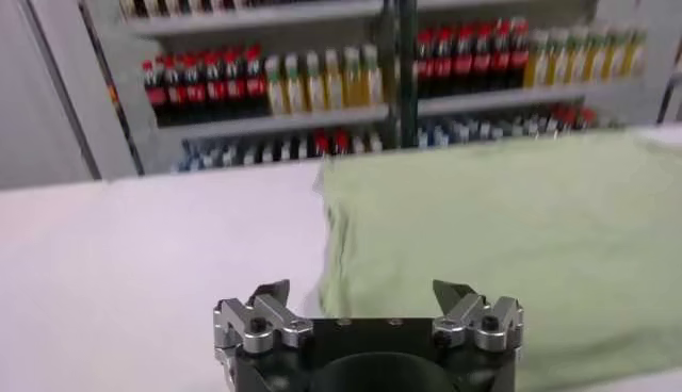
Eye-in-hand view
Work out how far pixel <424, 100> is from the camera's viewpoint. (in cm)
Close to 127.5 cm.
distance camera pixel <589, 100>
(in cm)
161.8 cm, roughly.
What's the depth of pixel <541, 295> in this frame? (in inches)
It's 11.9 in away.
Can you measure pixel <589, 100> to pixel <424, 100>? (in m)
Just about 0.925 m.
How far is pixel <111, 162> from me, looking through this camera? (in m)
I'd say 1.915 m.
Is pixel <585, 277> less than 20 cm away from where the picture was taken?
nope
